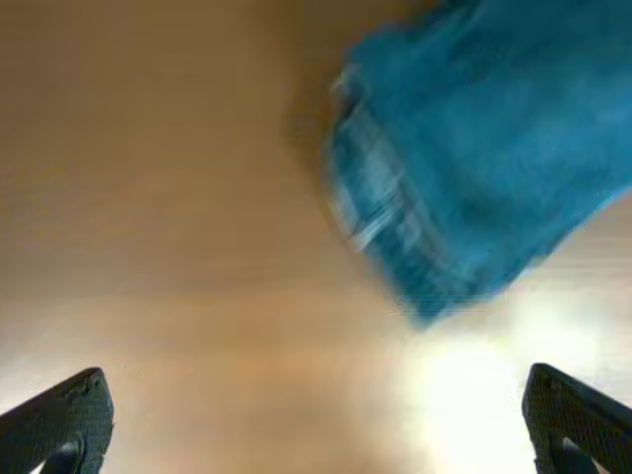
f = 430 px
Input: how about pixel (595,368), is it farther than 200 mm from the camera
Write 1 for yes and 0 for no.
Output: 1
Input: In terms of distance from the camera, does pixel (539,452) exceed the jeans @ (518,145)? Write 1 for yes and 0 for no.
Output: 0
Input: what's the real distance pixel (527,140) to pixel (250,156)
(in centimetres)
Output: 20
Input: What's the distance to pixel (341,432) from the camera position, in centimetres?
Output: 40
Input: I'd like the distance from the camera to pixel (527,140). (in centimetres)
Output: 28
